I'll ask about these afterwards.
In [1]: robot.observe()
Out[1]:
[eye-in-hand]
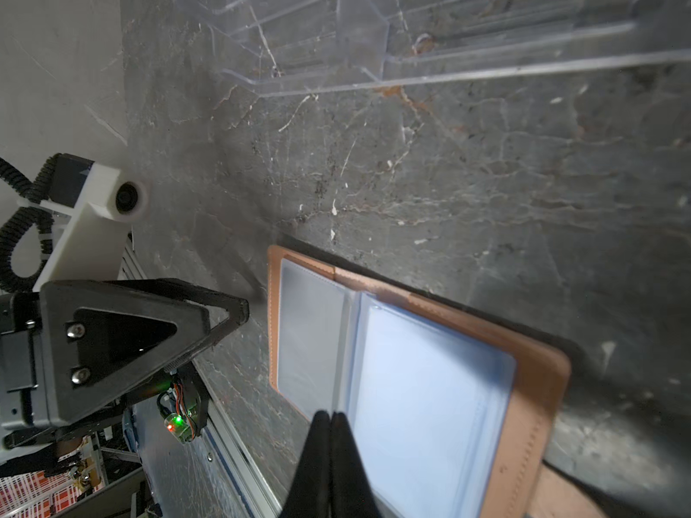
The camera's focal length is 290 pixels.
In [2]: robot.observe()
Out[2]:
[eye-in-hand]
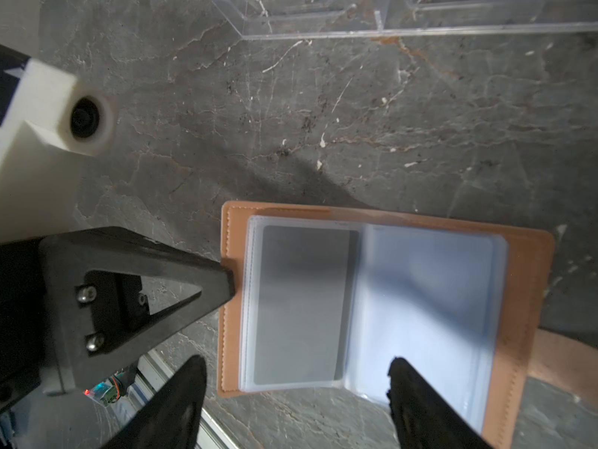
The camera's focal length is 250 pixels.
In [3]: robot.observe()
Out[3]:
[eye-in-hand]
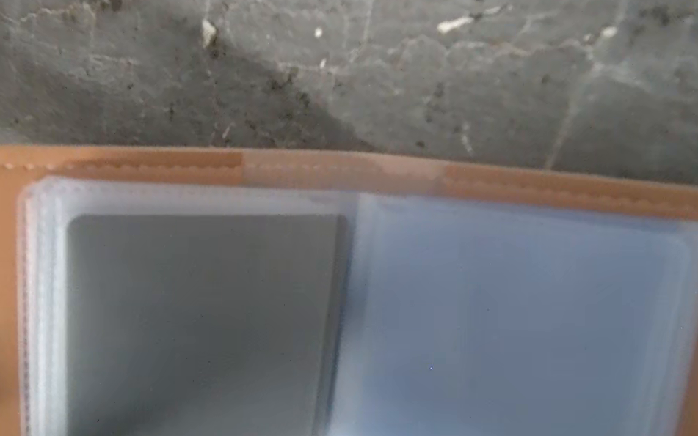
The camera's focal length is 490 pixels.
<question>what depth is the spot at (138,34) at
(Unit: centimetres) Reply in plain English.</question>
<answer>The spot at (138,34) is at a depth of 11.3 cm.</answer>
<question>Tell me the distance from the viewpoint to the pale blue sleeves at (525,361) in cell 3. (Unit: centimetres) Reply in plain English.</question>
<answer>The depth of the pale blue sleeves at (525,361) in cell 3 is 10.3 cm.</answer>
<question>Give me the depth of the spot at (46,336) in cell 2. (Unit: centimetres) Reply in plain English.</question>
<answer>The distance between the lens and the spot at (46,336) in cell 2 is 10.8 cm.</answer>
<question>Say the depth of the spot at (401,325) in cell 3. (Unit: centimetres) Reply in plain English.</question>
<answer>Seen from the camera, the spot at (401,325) in cell 3 lies at a depth of 10.5 cm.</answer>
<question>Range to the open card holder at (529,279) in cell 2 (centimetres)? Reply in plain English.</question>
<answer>From the lens, the open card holder at (529,279) in cell 2 is about 10.8 cm away.</answer>
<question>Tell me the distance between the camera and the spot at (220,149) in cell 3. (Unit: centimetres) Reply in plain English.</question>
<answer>In camera coordinates, the spot at (220,149) in cell 3 has a depth of 11.4 cm.</answer>
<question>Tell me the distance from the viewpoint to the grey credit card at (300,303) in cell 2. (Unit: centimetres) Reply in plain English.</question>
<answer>Looking through the camera, the grey credit card at (300,303) in cell 2 is about 12.8 cm away.</answer>
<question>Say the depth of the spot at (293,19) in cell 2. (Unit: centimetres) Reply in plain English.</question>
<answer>From where the picture was taken, the spot at (293,19) in cell 2 is about 15.8 cm away.</answer>
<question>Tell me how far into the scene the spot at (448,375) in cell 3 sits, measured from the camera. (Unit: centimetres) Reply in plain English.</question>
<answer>Looking through the camera, the spot at (448,375) in cell 3 is about 10.5 cm away.</answer>
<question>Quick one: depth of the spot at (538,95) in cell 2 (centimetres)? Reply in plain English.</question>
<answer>The depth of the spot at (538,95) in cell 2 is 10.7 cm.</answer>
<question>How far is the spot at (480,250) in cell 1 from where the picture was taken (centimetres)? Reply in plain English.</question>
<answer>Looking through the camera, the spot at (480,250) in cell 1 is about 11.1 cm away.</answer>
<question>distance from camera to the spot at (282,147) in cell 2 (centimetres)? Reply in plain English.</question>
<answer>The picture puts the spot at (282,147) in cell 2 at a depth of 17.0 cm.</answer>
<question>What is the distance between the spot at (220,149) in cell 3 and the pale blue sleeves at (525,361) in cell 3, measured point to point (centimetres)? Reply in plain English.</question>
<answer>The real-world distance between the spot at (220,149) in cell 3 and the pale blue sleeves at (525,361) in cell 3 is approximately 7.7 cm.</answer>
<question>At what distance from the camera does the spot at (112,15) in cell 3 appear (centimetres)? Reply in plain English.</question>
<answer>The distance from the camera to the spot at (112,15) in cell 3 is 11.3 cm.</answer>
